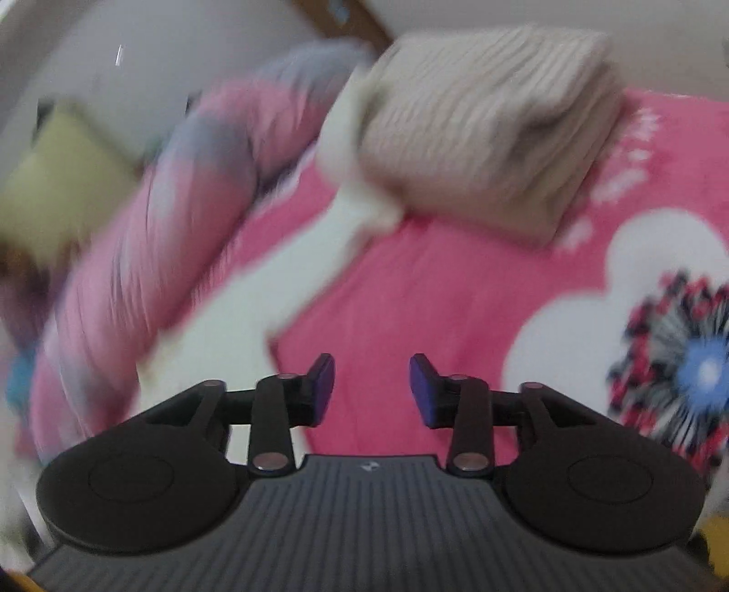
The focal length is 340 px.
From the lens, the sleeve at (283,273) is about 43.5 cm away.
From the lens, the folded knit at (492,132) is about 17.8 cm away.
From the lens, the point at (254,2) is about 170.0 cm away.
